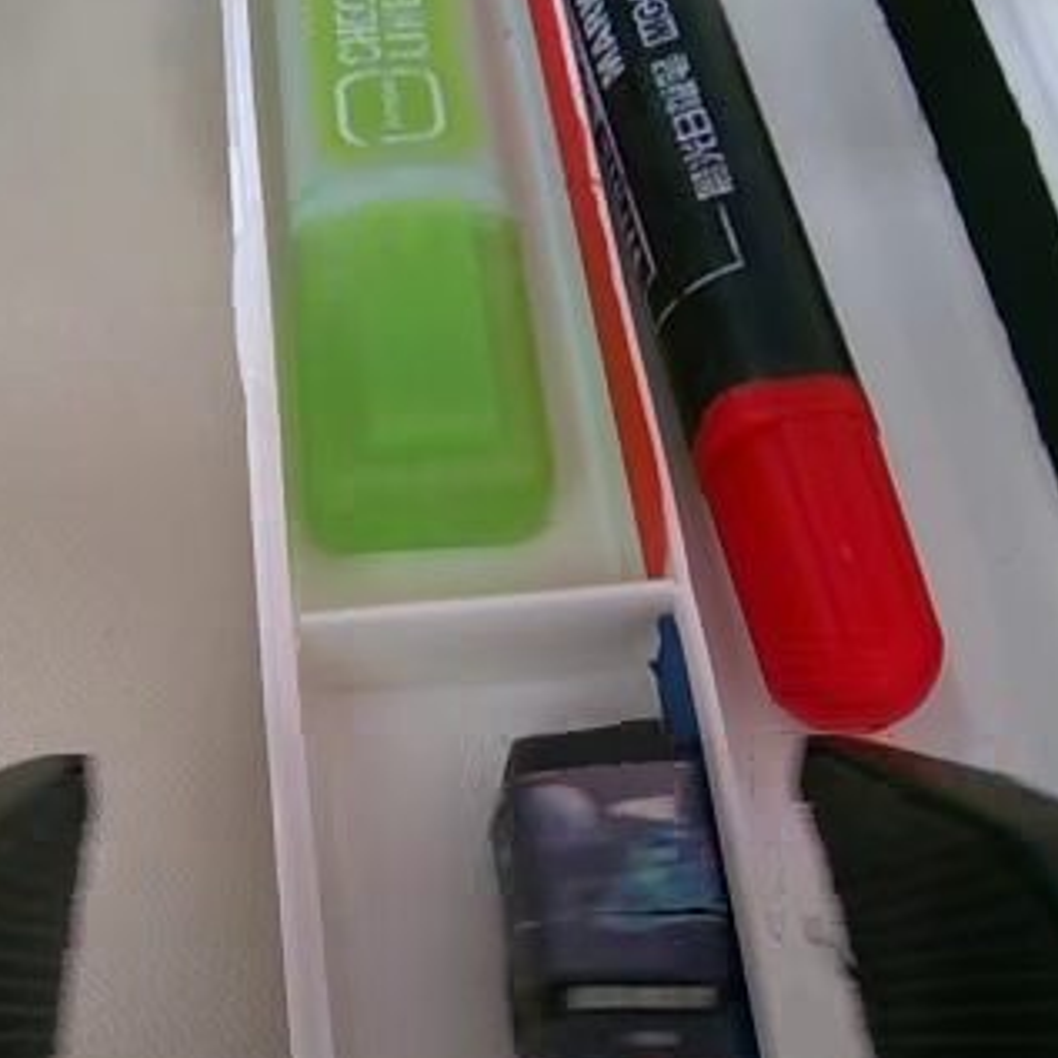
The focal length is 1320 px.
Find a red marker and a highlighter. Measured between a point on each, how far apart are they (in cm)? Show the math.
Red marker: at (755, 312), depth ≈ 13.5 cm
Highlighter: at (408, 251), depth ≈ 14.2 cm
Gap in the image plane ≈ 3.6 cm
Depth gap = 14.2 - 13.5 = 0.7 cm
Distance = √(gap in the image plane² + depth gap²) = √(3.6² + 0.7²) = 3.7 cm
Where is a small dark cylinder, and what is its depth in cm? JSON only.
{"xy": [612, 919], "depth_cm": 10.9}
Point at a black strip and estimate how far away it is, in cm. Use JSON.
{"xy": [1056, 382], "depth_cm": 14.4}
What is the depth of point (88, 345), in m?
0.150
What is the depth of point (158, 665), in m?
0.132
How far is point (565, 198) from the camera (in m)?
0.153
